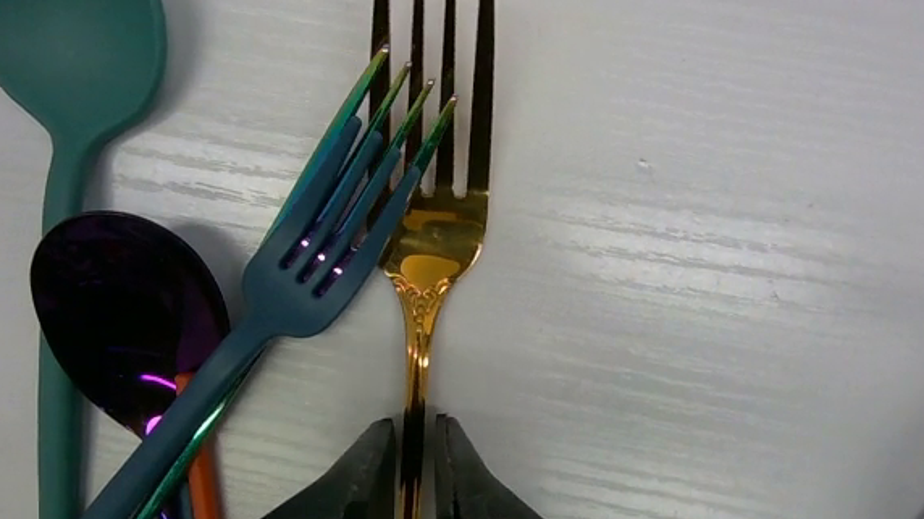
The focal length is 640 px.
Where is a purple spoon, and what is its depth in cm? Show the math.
Position in the image: (118, 306)
Edge pixels: (38, 243), (197, 368)
Apparent size = √((197 − 38)² + (368 − 243)²) = 202 px
Actual size ≈ 4.1 cm
Distance from the camera = focal length × actual size / apparent size = 640 × 4.1 / 202 = 13.0 cm
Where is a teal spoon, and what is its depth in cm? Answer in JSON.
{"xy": [63, 39], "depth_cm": 13.2}
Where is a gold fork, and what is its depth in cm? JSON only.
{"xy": [432, 232], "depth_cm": 14.1}
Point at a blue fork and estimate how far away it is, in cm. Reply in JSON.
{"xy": [314, 274], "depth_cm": 14.0}
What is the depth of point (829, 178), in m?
0.142
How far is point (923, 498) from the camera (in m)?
0.154
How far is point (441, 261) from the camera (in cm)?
14.1
